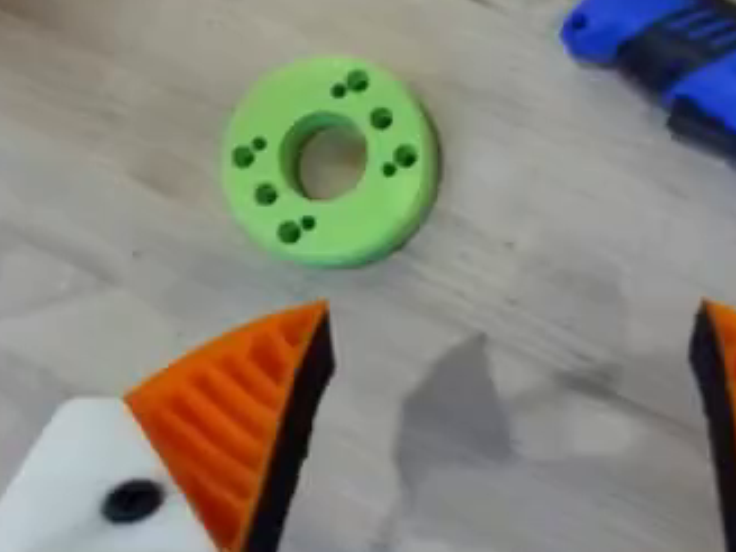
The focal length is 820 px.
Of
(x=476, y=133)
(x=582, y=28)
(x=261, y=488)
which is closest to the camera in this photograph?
(x=261, y=488)

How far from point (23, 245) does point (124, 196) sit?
0.053 meters

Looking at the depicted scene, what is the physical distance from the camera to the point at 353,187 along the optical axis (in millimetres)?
360

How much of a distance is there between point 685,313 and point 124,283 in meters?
0.245

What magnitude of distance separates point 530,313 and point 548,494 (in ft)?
0.245

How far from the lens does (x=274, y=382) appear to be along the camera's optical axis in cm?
18.5

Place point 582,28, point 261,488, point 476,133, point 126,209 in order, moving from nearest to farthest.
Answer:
point 261,488 → point 582,28 → point 476,133 → point 126,209

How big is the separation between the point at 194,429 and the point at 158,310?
21.1 centimetres

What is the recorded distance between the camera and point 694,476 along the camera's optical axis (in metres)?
0.311

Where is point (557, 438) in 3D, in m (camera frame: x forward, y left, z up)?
(0.328, -0.077, -0.067)

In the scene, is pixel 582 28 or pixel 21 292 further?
pixel 21 292

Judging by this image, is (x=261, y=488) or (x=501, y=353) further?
(x=501, y=353)

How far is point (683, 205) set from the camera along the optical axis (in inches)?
12.83

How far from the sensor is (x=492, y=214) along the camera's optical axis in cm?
34.6

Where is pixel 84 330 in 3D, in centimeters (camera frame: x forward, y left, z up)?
(38.8, 12.5, -2.5)

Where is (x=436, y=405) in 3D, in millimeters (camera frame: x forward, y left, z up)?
(342, -29, -54)

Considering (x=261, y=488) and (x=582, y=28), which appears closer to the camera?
(x=261, y=488)

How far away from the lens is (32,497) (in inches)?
6.41

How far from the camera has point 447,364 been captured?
34.3cm

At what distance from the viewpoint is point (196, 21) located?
393mm

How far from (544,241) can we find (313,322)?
0.554ft

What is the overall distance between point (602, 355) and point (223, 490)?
0.664 ft

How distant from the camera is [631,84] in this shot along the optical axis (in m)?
0.337
